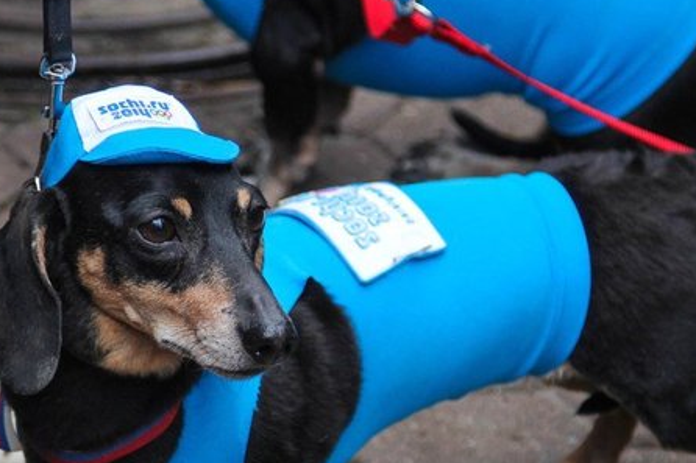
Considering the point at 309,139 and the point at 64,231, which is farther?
the point at 309,139

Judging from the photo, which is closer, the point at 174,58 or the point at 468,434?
the point at 468,434

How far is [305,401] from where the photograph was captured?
9.45ft

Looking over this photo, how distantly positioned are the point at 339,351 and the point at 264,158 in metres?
1.29

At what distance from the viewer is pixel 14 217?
101 inches

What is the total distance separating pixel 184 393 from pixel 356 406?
1.07 feet

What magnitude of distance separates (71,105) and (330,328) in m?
0.58

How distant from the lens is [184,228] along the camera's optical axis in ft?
8.33

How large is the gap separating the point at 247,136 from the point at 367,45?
0.65m

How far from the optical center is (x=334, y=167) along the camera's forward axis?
4264mm

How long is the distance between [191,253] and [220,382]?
296 millimetres

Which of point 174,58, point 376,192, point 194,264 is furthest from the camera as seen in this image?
point 174,58

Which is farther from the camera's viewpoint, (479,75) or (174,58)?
(174,58)

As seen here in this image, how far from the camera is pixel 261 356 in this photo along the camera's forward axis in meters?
2.52

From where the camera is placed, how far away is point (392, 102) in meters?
4.54

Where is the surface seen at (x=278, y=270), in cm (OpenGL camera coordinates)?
(-11, -6, -291)

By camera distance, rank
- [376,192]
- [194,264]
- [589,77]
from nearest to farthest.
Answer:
[194,264] < [376,192] < [589,77]

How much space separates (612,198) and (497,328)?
30cm

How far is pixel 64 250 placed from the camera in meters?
2.57

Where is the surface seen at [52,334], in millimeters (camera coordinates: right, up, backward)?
(-394, -137, -2536)

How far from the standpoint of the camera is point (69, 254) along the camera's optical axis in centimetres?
257

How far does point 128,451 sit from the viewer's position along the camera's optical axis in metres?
2.73

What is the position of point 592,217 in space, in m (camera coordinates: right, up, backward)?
(0.39, 0.02, -3.08)
